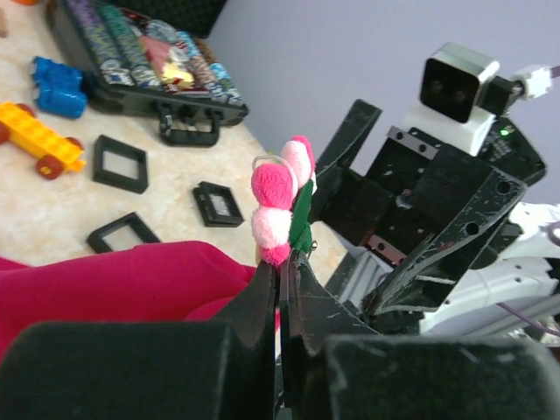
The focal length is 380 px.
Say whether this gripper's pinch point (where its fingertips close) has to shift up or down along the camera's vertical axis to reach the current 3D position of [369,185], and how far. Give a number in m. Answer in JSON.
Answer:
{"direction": "up", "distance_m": 0.039}

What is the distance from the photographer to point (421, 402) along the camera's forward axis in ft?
0.100

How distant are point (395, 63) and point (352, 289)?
46.3cm

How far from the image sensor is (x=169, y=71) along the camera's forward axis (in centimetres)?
63.3

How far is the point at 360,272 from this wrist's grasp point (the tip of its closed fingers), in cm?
71.0

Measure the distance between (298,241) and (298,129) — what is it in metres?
0.767

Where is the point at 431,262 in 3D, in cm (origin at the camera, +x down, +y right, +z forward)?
(3.1, 9.0, 22.3)

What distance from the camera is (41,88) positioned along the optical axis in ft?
1.590

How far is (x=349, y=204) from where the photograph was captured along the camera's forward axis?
0.299 metres

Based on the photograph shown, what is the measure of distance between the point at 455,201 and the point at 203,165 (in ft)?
1.608

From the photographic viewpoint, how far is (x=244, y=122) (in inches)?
36.75

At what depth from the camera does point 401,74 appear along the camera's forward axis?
0.756 meters

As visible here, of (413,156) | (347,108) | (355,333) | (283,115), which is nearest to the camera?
(355,333)

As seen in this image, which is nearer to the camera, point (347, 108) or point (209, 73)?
point (209, 73)

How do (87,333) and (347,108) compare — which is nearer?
(87,333)

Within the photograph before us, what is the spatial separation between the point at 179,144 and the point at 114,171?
150 mm

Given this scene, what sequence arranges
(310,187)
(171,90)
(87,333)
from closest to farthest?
1. (87,333)
2. (310,187)
3. (171,90)

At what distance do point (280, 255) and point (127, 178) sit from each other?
0.430 metres

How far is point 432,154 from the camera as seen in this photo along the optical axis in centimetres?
27.2

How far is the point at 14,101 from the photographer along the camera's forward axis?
18.90 inches

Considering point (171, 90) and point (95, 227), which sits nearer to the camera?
point (95, 227)

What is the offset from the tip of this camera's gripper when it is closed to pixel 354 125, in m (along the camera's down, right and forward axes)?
(-0.082, 0.054, 0.132)

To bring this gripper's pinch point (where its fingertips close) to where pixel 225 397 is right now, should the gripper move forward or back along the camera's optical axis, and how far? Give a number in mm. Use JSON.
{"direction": "back", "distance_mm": 116}

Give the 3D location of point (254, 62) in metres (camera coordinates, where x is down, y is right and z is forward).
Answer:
(-0.342, -0.060, 0.877)

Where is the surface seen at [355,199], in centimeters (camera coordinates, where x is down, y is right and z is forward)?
(-0.9, 6.0, 29.7)

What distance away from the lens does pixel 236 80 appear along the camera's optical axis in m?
0.909
